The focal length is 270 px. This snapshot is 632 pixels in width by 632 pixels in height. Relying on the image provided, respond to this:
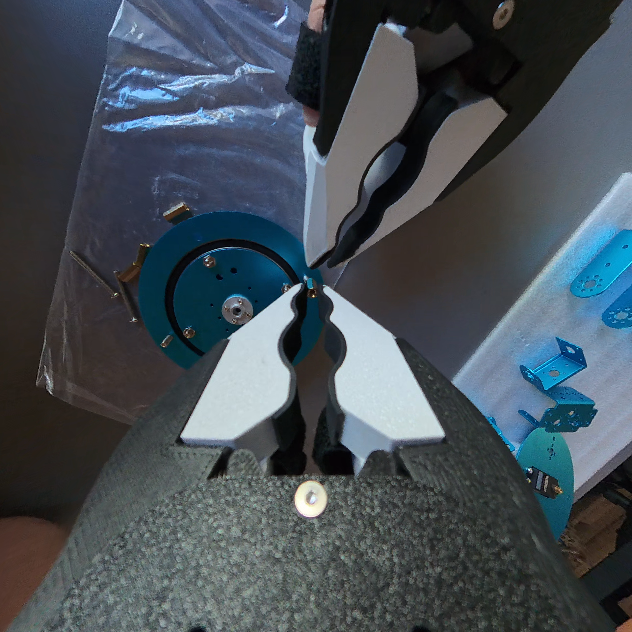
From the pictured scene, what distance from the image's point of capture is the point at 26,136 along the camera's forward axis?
150 millimetres

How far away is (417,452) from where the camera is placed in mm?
61

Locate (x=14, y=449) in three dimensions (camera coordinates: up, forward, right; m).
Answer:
(-0.109, 0.218, -0.248)

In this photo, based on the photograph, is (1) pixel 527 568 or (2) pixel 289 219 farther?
(2) pixel 289 219

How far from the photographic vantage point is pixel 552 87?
10.1cm

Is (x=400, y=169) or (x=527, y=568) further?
(x=400, y=169)

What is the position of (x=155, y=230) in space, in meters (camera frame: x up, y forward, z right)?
(0.057, 0.177, -0.107)

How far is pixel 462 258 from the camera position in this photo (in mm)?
215

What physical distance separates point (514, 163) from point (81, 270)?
314mm

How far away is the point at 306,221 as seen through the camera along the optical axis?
0.13 m

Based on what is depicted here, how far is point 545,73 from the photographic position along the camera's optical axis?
0.315ft

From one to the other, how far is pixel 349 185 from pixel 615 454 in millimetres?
483

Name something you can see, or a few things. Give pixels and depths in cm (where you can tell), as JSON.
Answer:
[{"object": "plastic bag", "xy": [188, 137], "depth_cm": 16.1}, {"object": "small brass standoff", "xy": [311, 290]}]

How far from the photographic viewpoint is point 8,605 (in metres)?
0.20

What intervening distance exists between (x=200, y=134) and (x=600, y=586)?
130.4 cm

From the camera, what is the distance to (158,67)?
148 millimetres

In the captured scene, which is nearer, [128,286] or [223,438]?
[223,438]

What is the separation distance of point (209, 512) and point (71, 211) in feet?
0.67
